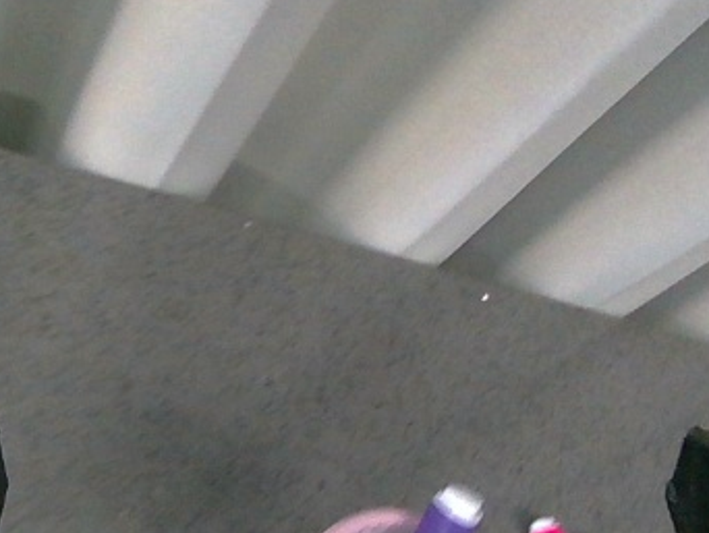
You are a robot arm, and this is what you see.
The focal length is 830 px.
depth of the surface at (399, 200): 0.466 metres
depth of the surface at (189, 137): 0.387 metres
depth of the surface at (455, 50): 0.414 metres
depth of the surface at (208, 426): 0.353 metres
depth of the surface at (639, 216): 0.501 metres
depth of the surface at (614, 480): 0.485 metres
